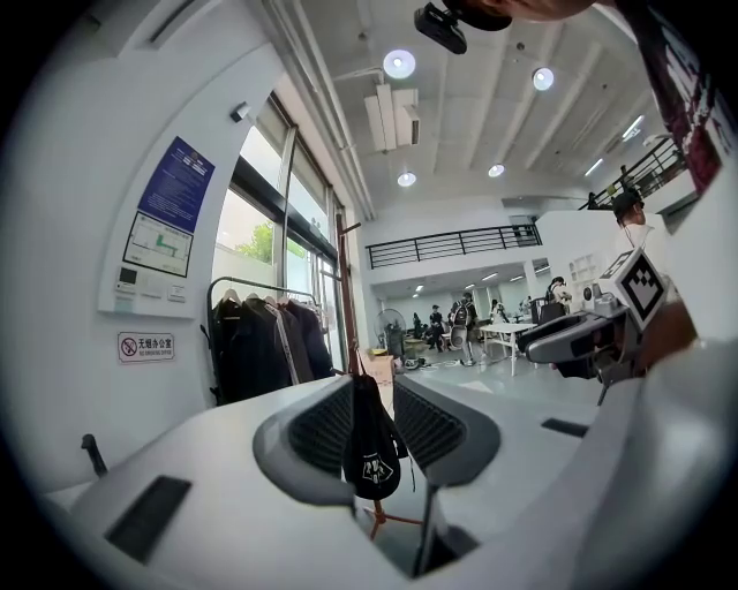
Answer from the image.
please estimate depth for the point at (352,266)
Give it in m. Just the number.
4.46
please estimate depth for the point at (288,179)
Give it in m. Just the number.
1.93
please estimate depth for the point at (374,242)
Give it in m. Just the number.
5.39
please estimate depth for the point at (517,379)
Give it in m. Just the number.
1.92
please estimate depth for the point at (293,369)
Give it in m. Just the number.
0.80
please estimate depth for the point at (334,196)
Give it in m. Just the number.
4.19
